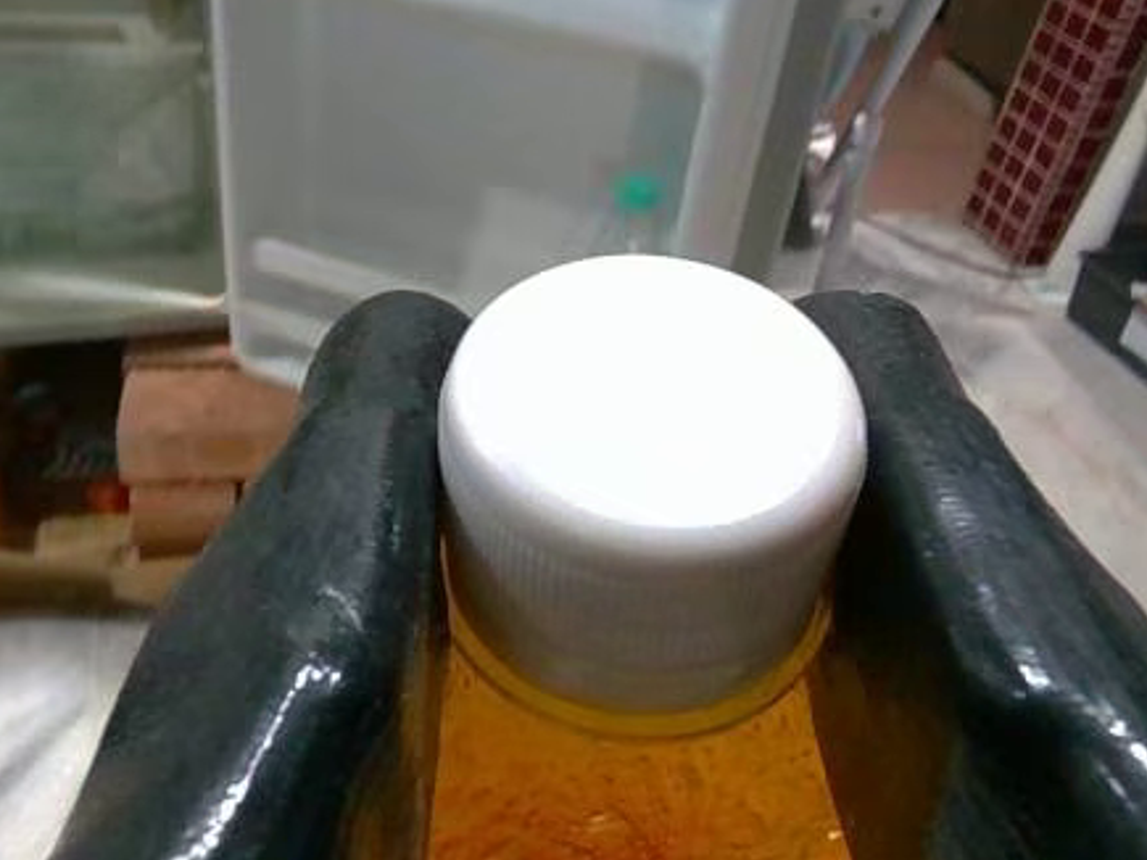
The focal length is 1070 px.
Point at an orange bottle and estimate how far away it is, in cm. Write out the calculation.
Pixel: (655, 426)
Edges: (454, 601), (818, 601)
Size in the image = 818 - 454 = 364 px
Actual size ~ 2.5 cm
Depth = focal length * actual size / size in the image = 1070 * 2.5 / 364 = 7.3 cm
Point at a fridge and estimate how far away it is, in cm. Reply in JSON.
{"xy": [133, 9], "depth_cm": 91.8}
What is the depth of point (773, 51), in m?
0.625
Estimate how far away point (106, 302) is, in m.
0.974
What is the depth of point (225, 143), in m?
0.767
